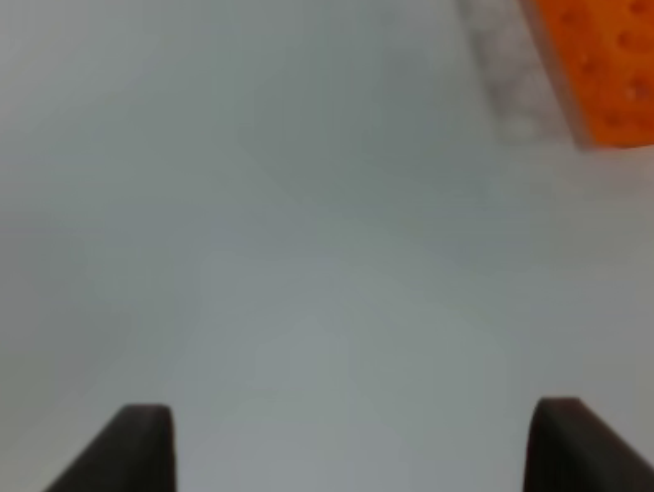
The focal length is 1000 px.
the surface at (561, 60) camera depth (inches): 17.9
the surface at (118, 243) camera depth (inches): 15.7
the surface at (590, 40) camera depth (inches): 17.0
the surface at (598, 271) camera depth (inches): 15.4
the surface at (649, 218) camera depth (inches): 16.1
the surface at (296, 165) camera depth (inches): 16.7
